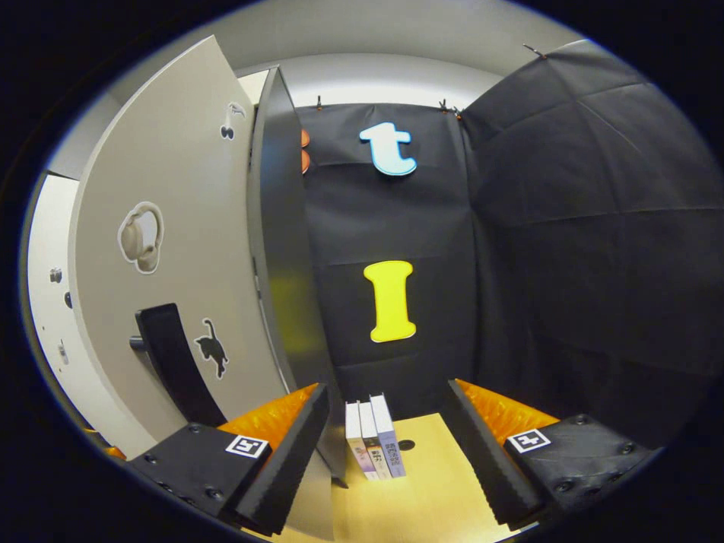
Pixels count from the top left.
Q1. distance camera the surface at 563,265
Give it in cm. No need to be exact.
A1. 45 cm

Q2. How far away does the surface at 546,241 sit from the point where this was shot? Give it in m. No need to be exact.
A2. 0.50 m

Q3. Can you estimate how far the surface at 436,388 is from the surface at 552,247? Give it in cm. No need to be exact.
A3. 71 cm

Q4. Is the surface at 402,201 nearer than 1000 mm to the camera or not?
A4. Yes

